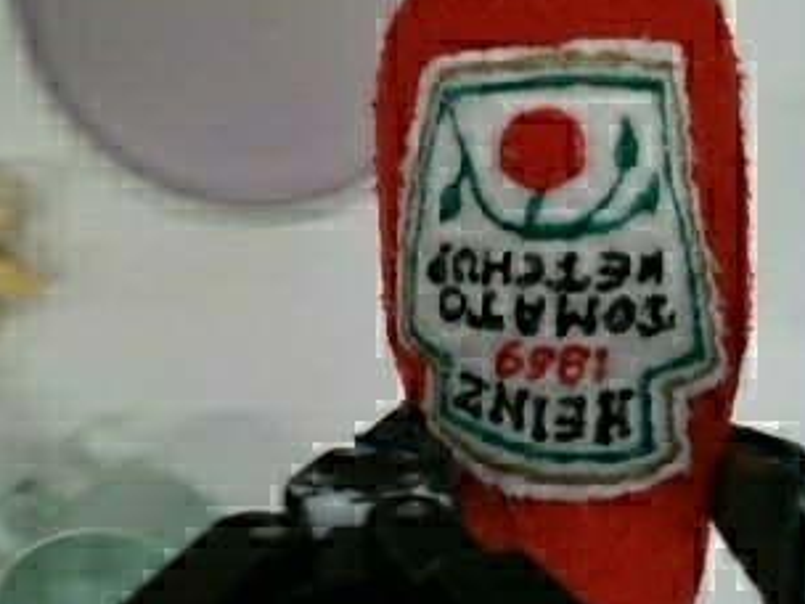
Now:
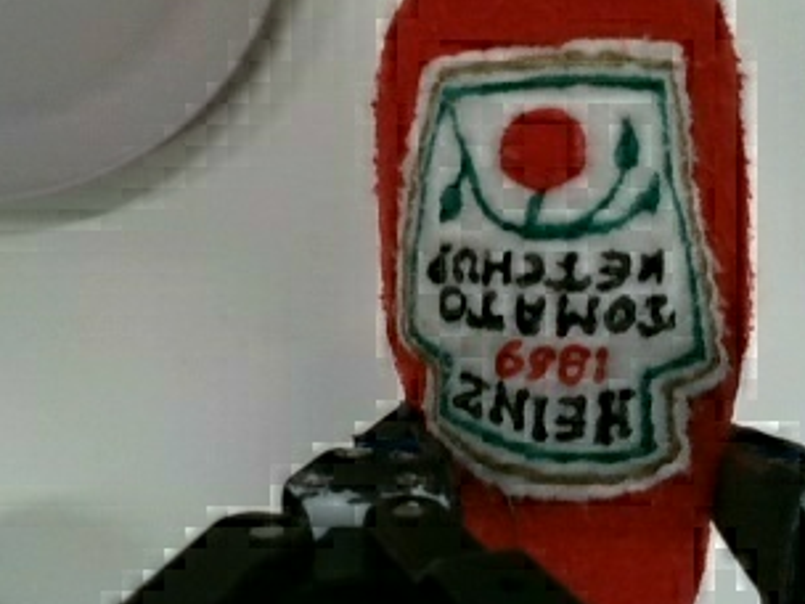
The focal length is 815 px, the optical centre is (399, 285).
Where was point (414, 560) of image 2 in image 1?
on the gripper
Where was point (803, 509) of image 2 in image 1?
on the gripper
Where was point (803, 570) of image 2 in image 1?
on the gripper
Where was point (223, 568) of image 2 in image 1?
on the gripper
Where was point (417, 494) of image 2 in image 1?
on the gripper
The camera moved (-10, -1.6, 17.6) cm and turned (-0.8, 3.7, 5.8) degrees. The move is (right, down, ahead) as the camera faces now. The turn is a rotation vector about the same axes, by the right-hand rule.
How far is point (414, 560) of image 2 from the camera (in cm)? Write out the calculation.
In image 1: it moves with the camera, so can't triangulate
Estimated depth ≈ 9.7 cm
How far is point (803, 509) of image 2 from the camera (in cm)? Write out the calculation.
In image 1: it moves with the camera, so can't triangulate
Estimated depth ≈ 12.0 cm
